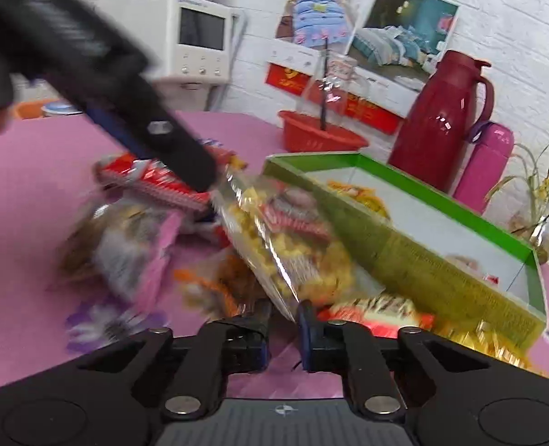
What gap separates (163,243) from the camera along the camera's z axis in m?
0.22

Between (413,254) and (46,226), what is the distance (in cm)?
28.7

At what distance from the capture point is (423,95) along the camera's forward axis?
0.55 metres

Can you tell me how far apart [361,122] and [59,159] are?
59.0 cm

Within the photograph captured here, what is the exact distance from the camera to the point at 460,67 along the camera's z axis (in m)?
0.49

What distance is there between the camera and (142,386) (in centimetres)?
6.1

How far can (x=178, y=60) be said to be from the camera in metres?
0.70

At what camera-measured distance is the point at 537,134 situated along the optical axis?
0.51m

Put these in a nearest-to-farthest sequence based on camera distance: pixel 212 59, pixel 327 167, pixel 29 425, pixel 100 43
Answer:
pixel 29 425
pixel 100 43
pixel 327 167
pixel 212 59

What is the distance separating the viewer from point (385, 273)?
0.25 m

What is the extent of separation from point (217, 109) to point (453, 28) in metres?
0.65

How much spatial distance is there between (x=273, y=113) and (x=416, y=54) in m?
0.39

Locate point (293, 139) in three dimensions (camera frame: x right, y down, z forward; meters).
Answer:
(0.034, -0.151, 0.603)

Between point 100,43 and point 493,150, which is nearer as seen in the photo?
point 100,43

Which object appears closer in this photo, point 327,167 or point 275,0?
point 327,167

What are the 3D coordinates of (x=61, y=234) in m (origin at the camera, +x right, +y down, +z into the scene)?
(-0.168, 0.009, 0.231)

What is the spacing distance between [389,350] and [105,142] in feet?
1.49

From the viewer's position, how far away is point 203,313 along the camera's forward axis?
211 millimetres

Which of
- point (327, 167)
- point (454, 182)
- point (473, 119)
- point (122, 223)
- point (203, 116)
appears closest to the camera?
point (122, 223)

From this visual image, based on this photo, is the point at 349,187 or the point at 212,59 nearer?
the point at 349,187

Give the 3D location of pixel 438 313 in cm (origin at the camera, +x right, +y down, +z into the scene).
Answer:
(12.2, 6.8, 22.8)

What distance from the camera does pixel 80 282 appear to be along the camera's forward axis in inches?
7.74

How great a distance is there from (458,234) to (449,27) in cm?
44.7
